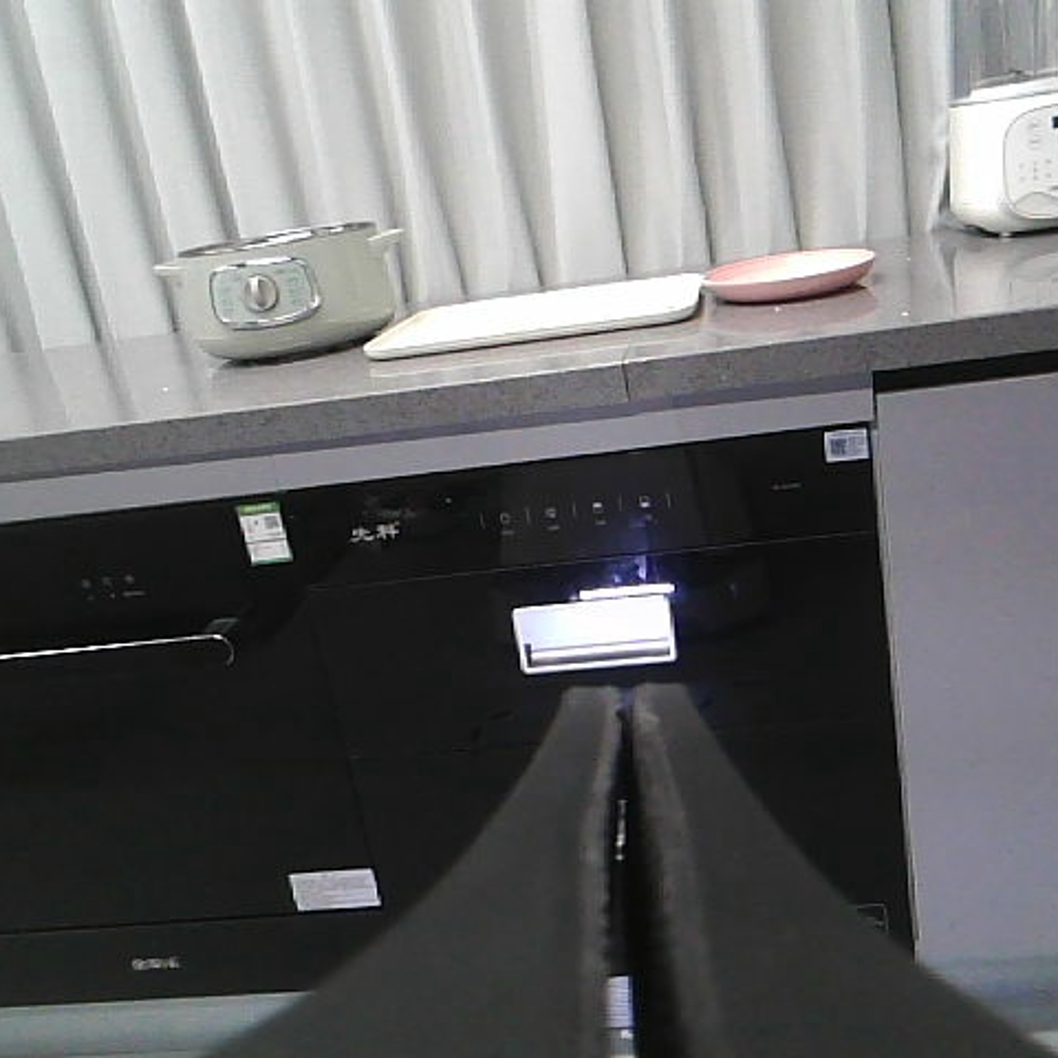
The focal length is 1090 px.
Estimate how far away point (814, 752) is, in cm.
114.9
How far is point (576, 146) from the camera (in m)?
1.58
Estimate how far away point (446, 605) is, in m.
1.14
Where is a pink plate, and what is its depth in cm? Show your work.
Position in the image: (728, 285)
Opposite edges: (704, 288), (872, 264)
Size in pixels = sqrt((872 - 704)**2 + (288 - 264)**2) = 170 px
Physical size ~ 18.4 cm
Depth = focal length * physical size / size in pixels = 1090 * 18.4 / 170 = 118.0 cm
